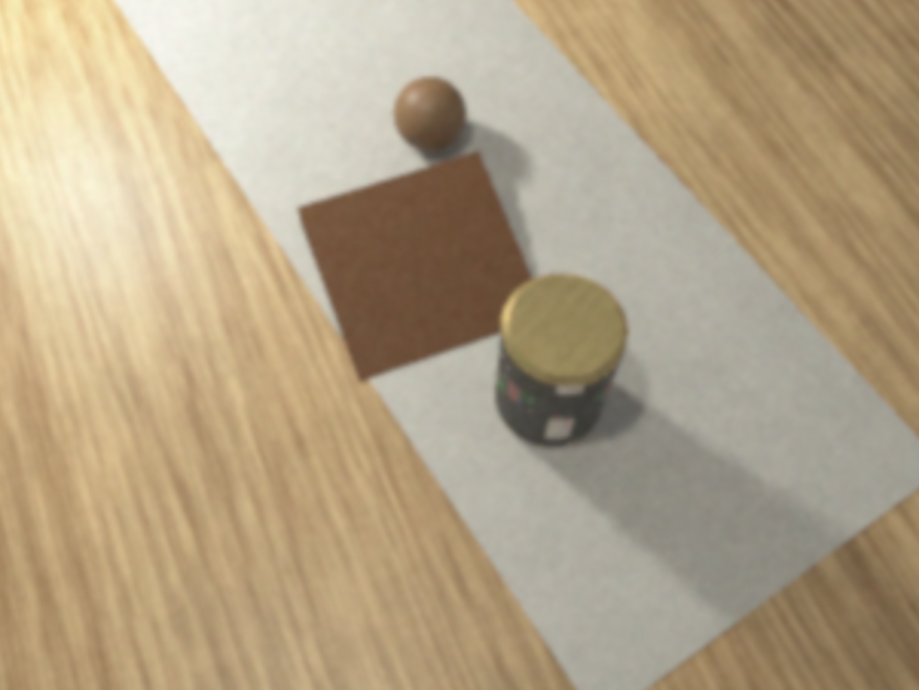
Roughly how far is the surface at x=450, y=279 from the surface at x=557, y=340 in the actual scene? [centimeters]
approx. 15.4 centimeters
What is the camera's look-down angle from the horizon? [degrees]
approx. 64 degrees
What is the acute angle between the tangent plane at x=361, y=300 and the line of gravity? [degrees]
approx. 80 degrees
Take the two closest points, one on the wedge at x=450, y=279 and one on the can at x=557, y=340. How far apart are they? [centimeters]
approx. 2.1 centimeters
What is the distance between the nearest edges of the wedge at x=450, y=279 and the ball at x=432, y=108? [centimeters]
approx. 1.4 centimeters
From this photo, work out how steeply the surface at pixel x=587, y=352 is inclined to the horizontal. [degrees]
approx. 1 degree
